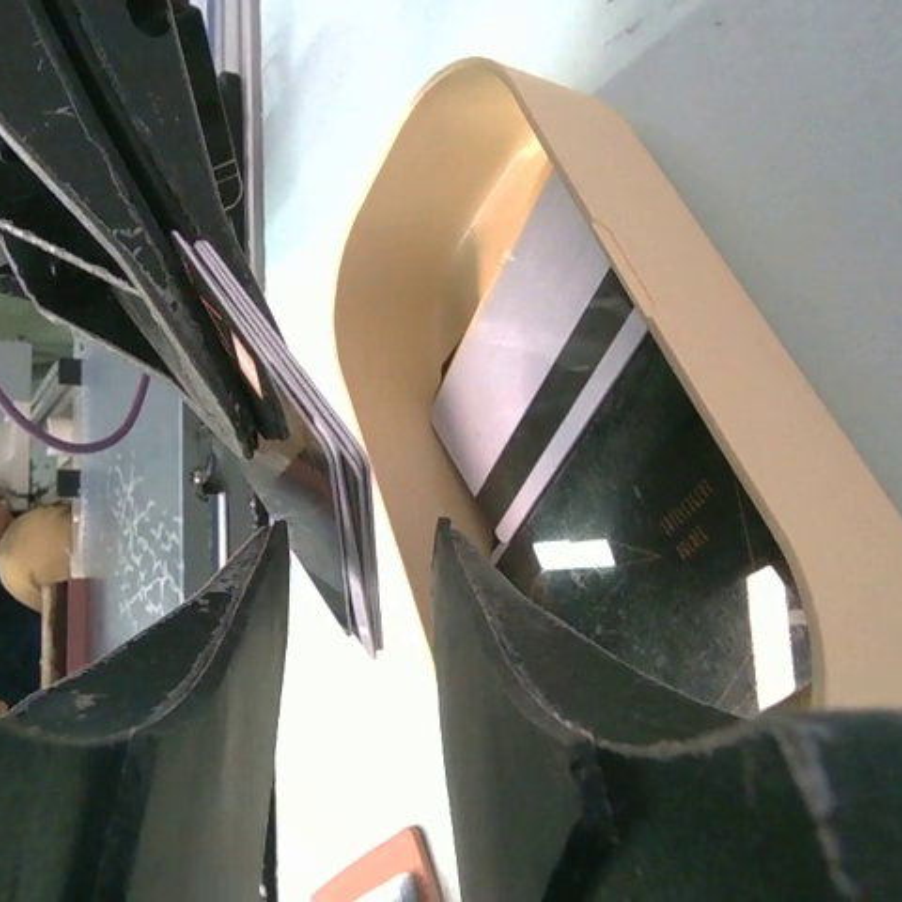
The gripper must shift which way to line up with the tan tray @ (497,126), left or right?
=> right
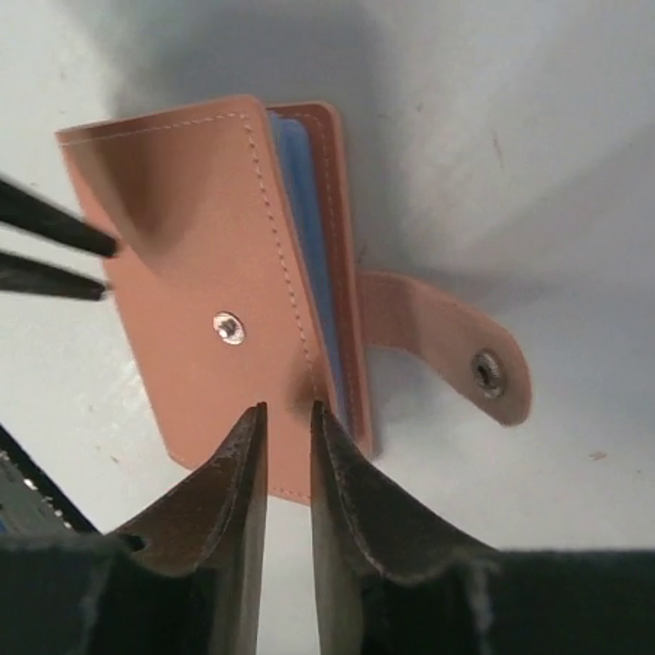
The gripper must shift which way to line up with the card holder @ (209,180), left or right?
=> left
